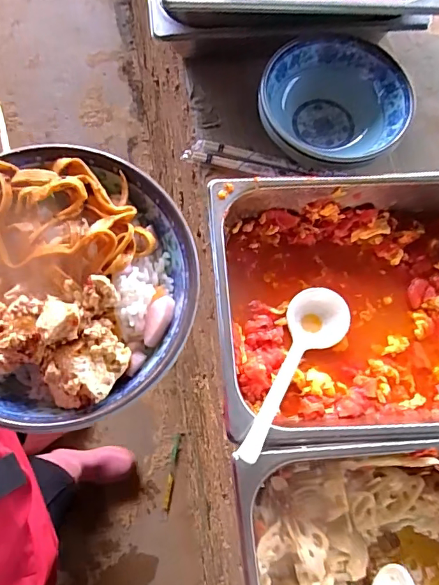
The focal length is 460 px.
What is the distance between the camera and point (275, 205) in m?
0.520

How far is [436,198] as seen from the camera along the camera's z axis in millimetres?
543

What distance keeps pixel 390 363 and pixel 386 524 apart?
15.5 centimetres

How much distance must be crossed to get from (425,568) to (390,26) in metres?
0.577

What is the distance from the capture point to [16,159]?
26.0cm

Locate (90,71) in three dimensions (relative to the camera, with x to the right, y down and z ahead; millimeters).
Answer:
(-484, -794, 1648)

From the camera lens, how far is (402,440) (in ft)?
1.405

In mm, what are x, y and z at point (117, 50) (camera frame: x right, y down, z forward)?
(-380, -852, 1639)

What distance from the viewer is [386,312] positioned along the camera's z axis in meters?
0.527

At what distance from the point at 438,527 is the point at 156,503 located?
93.8cm

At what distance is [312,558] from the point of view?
0.410 meters

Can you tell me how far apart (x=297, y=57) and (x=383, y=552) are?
529mm

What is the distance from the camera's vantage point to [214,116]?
0.584m

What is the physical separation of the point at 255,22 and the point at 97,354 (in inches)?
18.00

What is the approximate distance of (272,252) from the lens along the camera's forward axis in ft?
1.745

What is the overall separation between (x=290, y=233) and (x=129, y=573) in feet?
3.566

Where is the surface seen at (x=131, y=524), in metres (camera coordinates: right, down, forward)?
(-0.250, 0.640, 1.204)

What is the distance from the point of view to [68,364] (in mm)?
223
